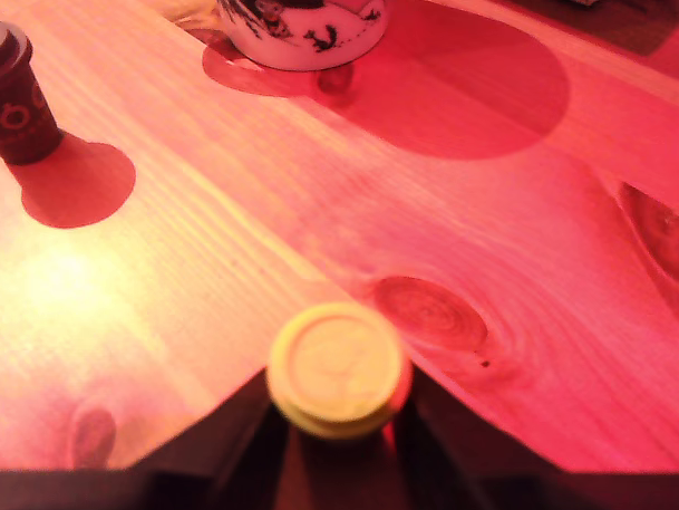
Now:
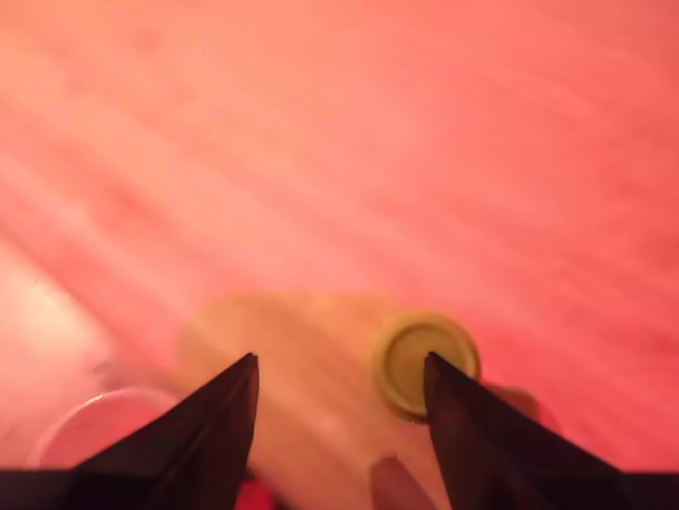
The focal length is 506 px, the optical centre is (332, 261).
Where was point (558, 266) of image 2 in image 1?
out of view
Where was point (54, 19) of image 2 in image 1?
out of view
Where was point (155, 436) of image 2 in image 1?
on the gripper
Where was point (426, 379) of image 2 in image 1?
on the gripper
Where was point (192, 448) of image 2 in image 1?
on the gripper
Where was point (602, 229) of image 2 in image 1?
out of view
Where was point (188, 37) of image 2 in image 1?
out of view
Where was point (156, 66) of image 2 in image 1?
out of view
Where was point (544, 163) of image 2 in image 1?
out of view
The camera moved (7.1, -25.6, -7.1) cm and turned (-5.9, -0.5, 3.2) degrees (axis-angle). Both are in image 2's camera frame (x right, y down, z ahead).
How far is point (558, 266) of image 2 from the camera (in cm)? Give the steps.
Same point in image 1: out of view, so can't triangulate
Depth ≈ 19.1 cm
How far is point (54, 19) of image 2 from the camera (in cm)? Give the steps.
Same point in image 1: out of view, so can't triangulate
Depth ≈ 26.8 cm
